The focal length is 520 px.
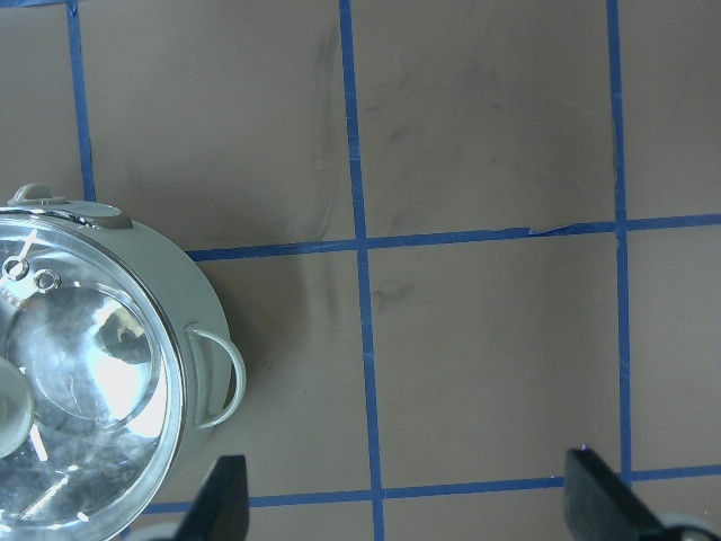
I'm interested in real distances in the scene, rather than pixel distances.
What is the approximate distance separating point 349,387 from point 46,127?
36.0cm

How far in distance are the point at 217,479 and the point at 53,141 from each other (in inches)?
17.73

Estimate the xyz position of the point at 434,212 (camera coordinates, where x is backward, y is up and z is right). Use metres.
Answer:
(-0.469, 0.049, 0.060)

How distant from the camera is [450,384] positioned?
0.48 m

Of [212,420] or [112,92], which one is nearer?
[212,420]

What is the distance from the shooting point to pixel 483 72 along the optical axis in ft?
1.50

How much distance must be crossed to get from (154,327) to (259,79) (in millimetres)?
239

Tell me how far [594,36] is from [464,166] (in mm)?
158

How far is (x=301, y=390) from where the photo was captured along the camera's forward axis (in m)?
0.48

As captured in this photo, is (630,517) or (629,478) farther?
(629,478)

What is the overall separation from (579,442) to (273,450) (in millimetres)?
287

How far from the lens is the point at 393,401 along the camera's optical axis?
1.588ft

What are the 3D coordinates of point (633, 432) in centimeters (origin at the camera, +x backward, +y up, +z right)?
(-48.5, -15.4, 24.9)

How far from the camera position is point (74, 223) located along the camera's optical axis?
355mm

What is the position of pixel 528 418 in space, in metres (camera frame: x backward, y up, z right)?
(-0.485, -0.141, 0.150)

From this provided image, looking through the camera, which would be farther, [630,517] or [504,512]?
[504,512]

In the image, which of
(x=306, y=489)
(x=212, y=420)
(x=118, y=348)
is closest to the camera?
(x=212, y=420)

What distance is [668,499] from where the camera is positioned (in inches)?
19.31

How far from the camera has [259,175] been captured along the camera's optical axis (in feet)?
1.53

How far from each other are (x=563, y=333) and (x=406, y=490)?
0.685 feet

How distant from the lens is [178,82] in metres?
0.46

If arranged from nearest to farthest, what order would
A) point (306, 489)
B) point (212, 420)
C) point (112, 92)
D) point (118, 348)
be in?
point (212, 420)
point (118, 348)
point (112, 92)
point (306, 489)

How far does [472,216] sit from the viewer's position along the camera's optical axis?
469 mm
